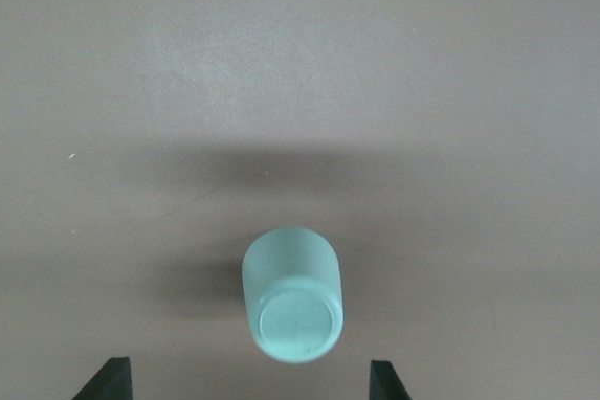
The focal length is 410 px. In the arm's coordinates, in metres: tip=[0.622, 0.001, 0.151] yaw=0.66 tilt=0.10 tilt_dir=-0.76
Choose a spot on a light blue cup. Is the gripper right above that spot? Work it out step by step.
Light blue cup: at (291, 275)
Going straight down, the gripper lands at: (259, 295)
Error right in the image ~ 0.019 m
Error up in the image ~ 0.010 m
Image right, in the arm's axes = (cos(yaw), sin(yaw)) = (cos(0.66), sin(0.66)) = (0.790, 0.613)
Image up, in the arm's axes = (-sin(yaw), cos(yaw)) = (-0.613, 0.790)
Move = error right * image right + error up * image up = 0.019 * (0.790, 0.613) + 0.010 * (-0.613, 0.790) = (0.009, 0.020) m
Goal = tip + move = (0.622, 0.001) + (0.009, 0.020) = (0.631, 0.021) m
Distance to move = sqrt(0.009**2 + 0.020**2) = 0.022 m
Lined up (within 0.02 m)? 0.022 >= 0.02, so no
